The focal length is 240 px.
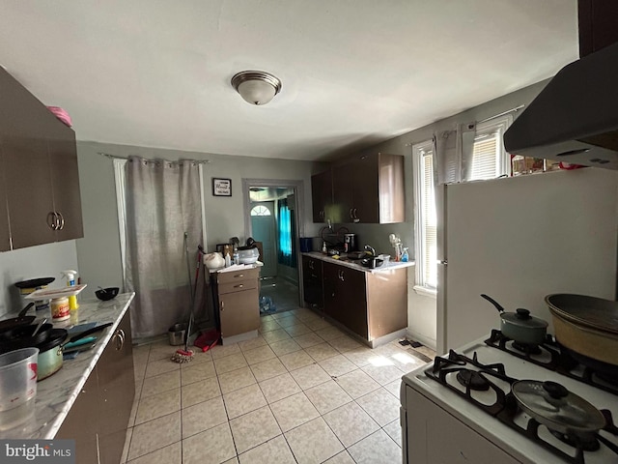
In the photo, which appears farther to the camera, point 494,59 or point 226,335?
point 226,335

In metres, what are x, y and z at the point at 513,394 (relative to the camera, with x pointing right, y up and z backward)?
(0.59, -0.47, -0.68)

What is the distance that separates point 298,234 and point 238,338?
174 cm

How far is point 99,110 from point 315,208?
8.92 feet

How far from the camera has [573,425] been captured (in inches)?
21.9

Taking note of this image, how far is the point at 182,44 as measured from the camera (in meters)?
1.21

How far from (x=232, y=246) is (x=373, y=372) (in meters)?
2.17

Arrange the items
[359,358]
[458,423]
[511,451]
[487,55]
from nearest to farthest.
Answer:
[511,451] < [458,423] < [487,55] < [359,358]

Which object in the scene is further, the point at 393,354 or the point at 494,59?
the point at 393,354

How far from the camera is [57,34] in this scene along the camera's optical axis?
3.63 feet

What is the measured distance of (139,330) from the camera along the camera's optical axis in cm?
286

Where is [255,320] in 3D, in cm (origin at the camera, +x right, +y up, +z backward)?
(-67, -111, -296)

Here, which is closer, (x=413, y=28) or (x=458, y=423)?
(x=458, y=423)

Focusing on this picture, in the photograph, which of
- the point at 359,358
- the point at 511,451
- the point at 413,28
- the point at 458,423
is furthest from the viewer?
the point at 359,358

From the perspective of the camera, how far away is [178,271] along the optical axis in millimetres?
3061

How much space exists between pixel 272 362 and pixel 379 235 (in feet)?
6.57

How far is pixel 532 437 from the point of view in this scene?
573mm

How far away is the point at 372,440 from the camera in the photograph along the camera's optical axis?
1553 mm

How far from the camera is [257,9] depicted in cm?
102

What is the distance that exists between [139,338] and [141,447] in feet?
5.34

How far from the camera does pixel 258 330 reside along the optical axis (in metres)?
3.09

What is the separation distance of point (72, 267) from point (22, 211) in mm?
2118

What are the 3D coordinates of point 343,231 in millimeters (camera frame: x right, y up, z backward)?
(553, 8, -3814)
